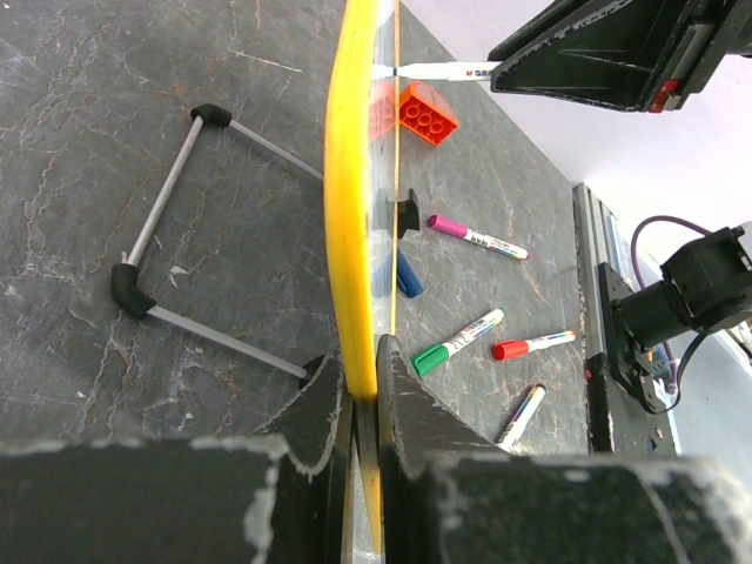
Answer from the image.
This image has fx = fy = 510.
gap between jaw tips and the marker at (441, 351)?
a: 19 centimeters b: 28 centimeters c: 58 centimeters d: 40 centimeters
a
